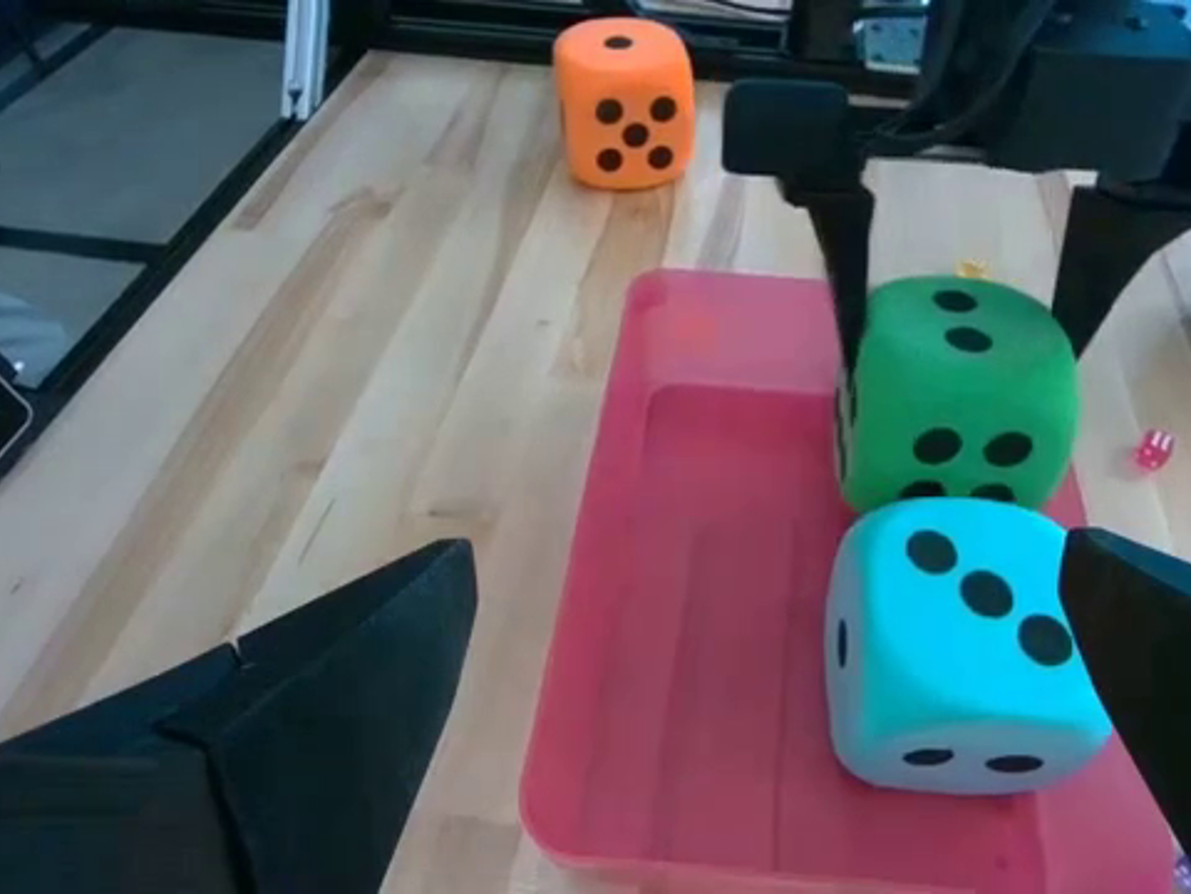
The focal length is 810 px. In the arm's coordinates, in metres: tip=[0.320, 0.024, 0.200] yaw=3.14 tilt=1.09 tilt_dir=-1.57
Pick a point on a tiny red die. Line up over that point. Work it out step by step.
Tiny red die: at (1155, 448)
Where the gripper would land: below the image
Gap right in the image ~ 0.205 m
Gap up in the image ~ 0.202 m
Image right, in the arm's axes = (cos(yaw), sin(yaw)) = (cos(3.14), sin(3.14)) = (-1.000, 0.002)
Image up, in the arm's axes = (-sin(yaw), cos(yaw)) = (-0.002, -1.000)
Move = gap right * image right + gap up * image up = 0.205 * (-1.000, 0.002) + 0.202 * (-0.002, -1.000) = (-0.205, -0.202) m
New position = tip + move = (0.320, 0.024) + (-0.205, -0.202) = (0.115, -0.178) m
Length of the move = sqrt((-0.205)**2 + (-0.202)**2) = 0.288 m
Lined up to begin with (within 0.02 m)? 0.288 >= 0.02, so no
